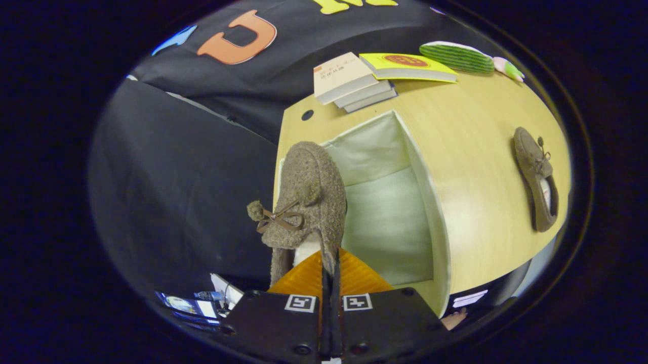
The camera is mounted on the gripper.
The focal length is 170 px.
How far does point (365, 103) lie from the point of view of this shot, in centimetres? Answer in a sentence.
From the lens, point (365, 103) is about 41.3 cm away.
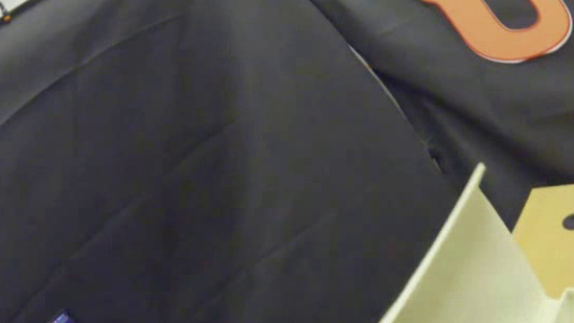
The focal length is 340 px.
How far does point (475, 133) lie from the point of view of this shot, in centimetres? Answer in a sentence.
From the lens, point (475, 133) is about 89.6 cm away.
